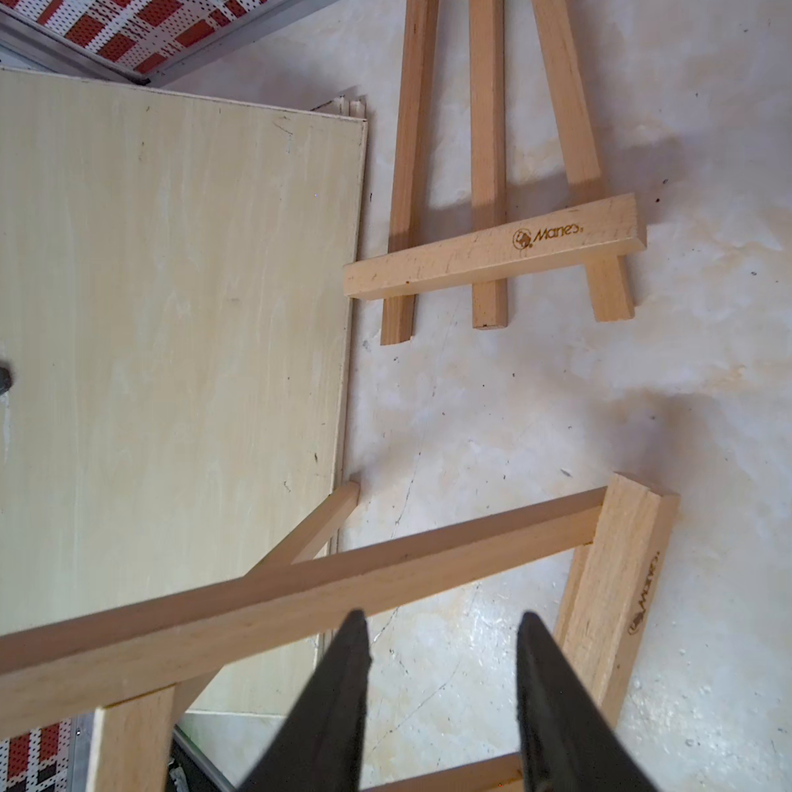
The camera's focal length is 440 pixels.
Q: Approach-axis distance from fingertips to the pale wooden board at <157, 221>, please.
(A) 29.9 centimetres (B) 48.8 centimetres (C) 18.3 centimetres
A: (A) 29.9 centimetres
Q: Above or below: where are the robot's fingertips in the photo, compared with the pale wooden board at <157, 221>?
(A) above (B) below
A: (B) below
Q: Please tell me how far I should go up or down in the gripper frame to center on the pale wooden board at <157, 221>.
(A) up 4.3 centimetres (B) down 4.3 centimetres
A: (A) up 4.3 centimetres
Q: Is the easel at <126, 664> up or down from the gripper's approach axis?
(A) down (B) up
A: (A) down
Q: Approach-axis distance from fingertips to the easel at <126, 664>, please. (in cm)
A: 0.9 centimetres
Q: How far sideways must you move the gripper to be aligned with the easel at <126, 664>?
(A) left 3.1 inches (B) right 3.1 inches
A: (A) left 3.1 inches
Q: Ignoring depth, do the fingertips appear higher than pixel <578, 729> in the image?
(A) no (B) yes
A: (B) yes
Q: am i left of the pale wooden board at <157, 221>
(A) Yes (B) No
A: (B) No
